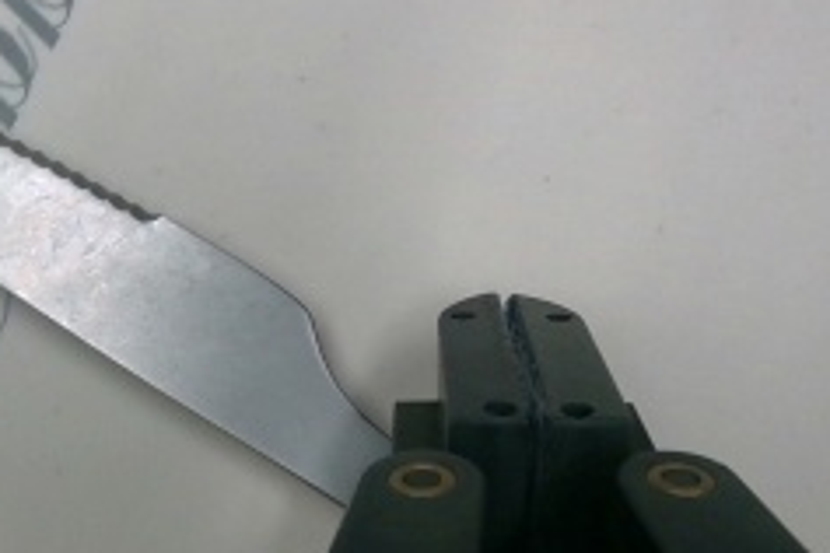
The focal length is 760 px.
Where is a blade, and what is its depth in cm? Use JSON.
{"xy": [145, 292], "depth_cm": 10.9}
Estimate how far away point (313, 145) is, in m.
0.114
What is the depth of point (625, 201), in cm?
11.8
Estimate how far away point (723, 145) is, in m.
0.121
